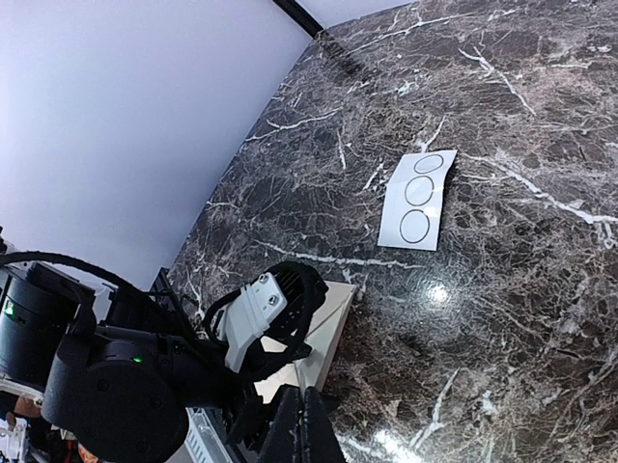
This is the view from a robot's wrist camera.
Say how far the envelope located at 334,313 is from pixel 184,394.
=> 16.8 centimetres
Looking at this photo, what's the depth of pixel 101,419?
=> 12.0 centimetres
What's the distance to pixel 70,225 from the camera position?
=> 58.8 centimetres
